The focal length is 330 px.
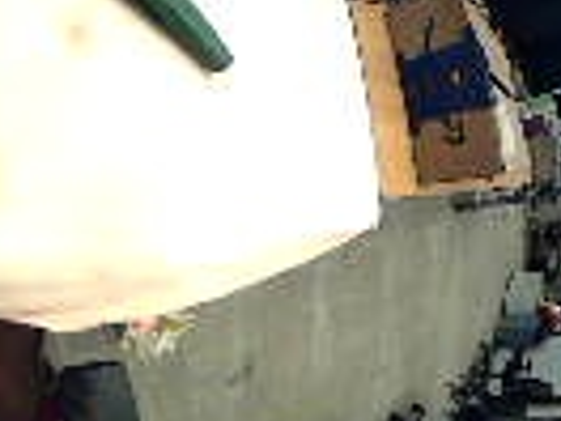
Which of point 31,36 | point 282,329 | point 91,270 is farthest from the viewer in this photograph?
point 282,329

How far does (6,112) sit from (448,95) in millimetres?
617

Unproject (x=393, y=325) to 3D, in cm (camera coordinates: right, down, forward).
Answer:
(75.2, 76.0, 220.8)

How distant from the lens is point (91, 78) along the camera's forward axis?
19.2 centimetres

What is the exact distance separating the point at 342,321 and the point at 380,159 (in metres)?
1.42

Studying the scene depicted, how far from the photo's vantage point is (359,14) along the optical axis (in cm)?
50.0

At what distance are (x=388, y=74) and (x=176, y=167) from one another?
18.15 inches

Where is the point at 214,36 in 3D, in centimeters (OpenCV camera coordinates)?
(-4.8, -14.1, 24.0)

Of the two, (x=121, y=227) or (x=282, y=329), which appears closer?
(x=121, y=227)

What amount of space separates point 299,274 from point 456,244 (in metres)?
1.94

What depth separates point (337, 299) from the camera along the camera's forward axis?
1.72 m

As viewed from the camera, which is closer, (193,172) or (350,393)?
(193,172)

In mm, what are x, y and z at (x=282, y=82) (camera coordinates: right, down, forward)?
(7, -131, 333)

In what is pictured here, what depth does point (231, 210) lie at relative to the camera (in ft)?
0.97

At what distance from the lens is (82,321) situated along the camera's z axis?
26.4 cm

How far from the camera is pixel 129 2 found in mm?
199

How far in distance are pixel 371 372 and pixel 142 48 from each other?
92.36 inches

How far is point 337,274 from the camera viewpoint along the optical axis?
168.6 centimetres

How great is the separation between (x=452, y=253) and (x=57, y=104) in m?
3.06

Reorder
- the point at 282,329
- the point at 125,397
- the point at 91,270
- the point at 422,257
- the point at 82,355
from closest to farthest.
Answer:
the point at 91,270 → the point at 125,397 → the point at 82,355 → the point at 282,329 → the point at 422,257

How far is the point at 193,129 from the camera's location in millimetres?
259

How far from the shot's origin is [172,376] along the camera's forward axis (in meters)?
1.14

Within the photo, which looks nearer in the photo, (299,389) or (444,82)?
(444,82)
